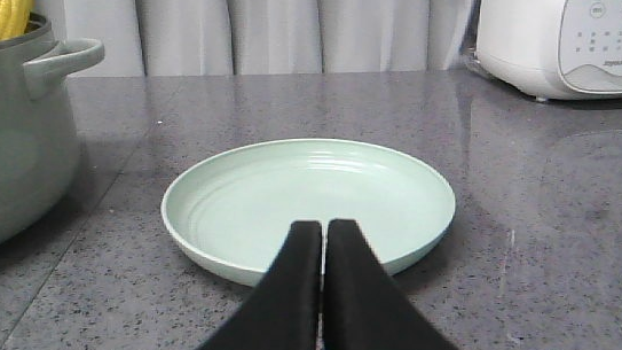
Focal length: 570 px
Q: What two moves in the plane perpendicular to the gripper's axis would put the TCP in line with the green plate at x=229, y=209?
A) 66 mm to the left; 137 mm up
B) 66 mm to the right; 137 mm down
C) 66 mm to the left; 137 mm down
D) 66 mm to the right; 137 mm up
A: C) 66 mm to the left; 137 mm down
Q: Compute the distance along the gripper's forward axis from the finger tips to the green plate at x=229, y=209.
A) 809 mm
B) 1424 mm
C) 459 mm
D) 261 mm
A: D) 261 mm
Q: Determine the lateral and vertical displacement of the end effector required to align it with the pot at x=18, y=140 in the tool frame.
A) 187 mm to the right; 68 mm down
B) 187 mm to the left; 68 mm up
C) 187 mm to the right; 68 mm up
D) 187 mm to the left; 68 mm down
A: D) 187 mm to the left; 68 mm down
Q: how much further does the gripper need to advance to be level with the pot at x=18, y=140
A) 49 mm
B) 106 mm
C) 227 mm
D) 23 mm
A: C) 227 mm
